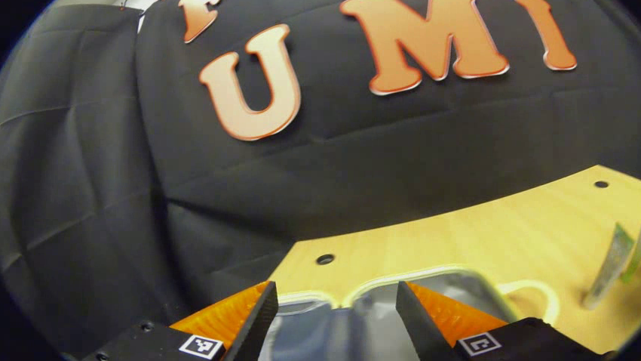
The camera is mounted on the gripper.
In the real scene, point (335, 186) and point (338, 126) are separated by 0.186 m, point to point.
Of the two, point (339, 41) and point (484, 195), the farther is point (484, 195).
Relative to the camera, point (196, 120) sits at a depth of 0.674 m.
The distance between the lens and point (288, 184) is 0.692 m.
